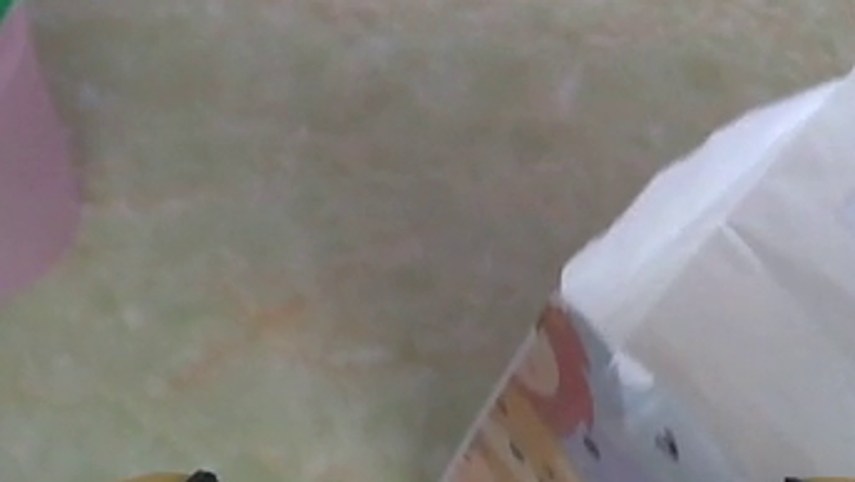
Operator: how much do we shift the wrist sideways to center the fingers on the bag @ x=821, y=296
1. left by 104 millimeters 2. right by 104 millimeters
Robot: 2. right by 104 millimeters
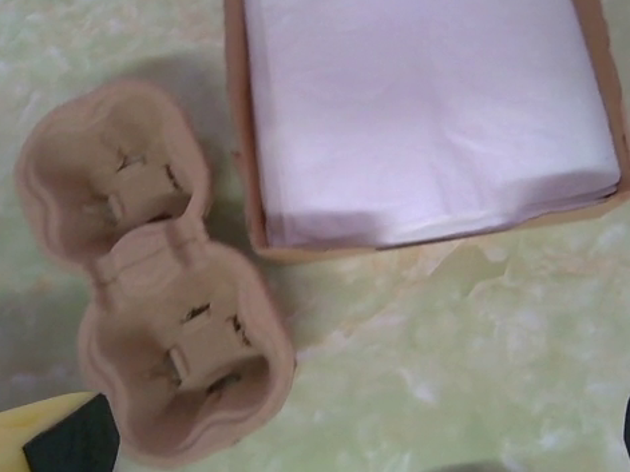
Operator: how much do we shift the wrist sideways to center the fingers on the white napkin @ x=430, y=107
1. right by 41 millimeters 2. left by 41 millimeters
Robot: 1. right by 41 millimeters
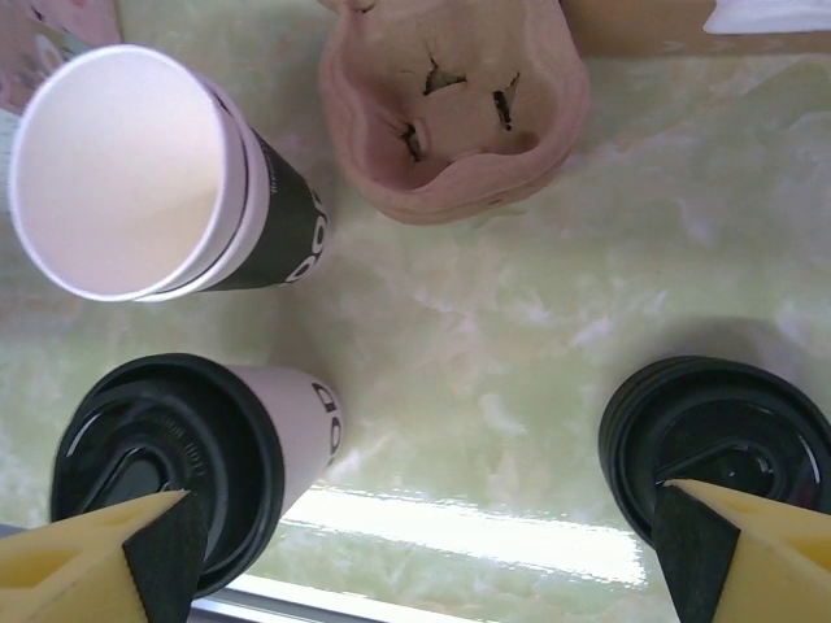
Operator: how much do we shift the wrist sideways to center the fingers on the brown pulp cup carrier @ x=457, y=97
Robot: right by 17 millimeters
